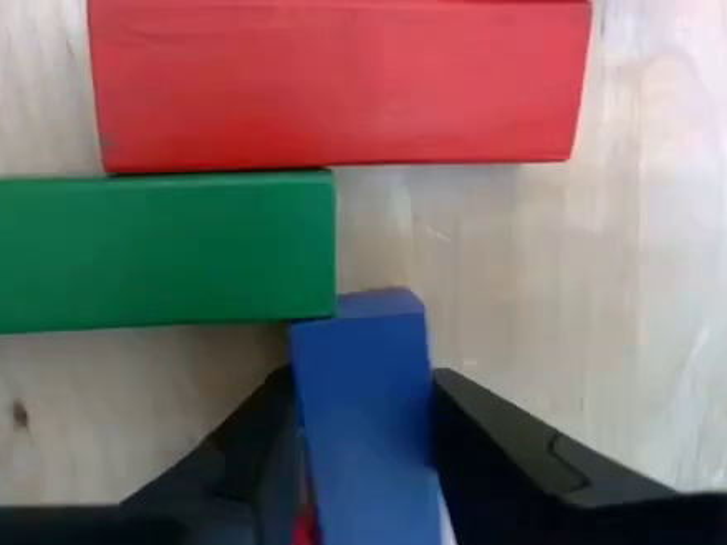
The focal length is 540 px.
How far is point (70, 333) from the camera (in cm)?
9.4
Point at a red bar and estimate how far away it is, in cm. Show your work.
Pixel: (247, 83)
Opposite edges: (96, 86), (580, 86)
Size in pixels = 580 - 96 = 484 px
Actual size ≈ 6.9 cm
Depth = focal length * actual size / size in pixels = 540 * 6.9 / 484 = 7.7 cm
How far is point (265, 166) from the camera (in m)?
0.078
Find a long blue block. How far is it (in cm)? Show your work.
Pixel: (358, 353)
Opposite edges: (308, 453), (428, 440)
Size in pixels = sqrt((428 - 308)^2 + (453 - 440)^2) = 121 px
Actual size ≈ 2.1 cm
Depth = focal length * actual size / size in pixels = 540 * 2.1 / 121 = 9.4 cm
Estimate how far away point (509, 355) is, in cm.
10.7
